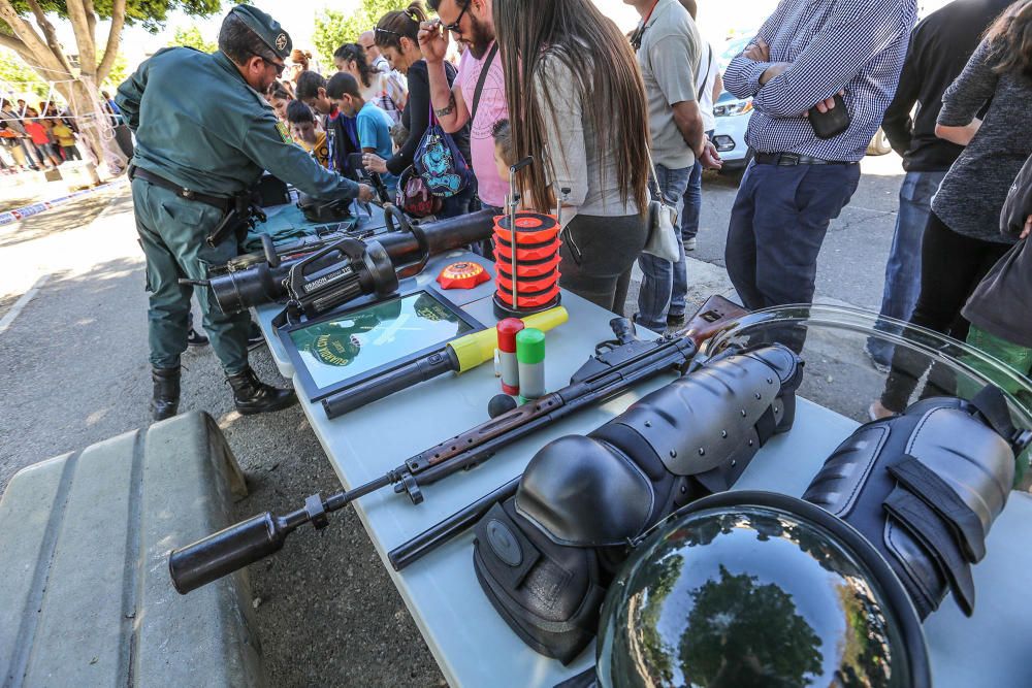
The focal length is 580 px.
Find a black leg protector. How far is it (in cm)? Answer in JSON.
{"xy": [622, 491], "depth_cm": 71.5}
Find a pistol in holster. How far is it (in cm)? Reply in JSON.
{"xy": [236, 220], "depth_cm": 179.3}
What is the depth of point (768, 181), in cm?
156.0
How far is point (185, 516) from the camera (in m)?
1.22
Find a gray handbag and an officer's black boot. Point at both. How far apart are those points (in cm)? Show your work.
Gray handbag: at (660, 223), depth ≈ 147.5 cm
Officer's black boot: at (258, 394), depth ≈ 204.4 cm
Difference across the image ≈ 137.3 cm
Depth difference = 204.4 - 147.5 = 56.9 cm
Distance = √(difference across the image² + depth difference²) = √(137.3² + 56.9²) = 148.6 cm
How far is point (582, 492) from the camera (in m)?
0.70
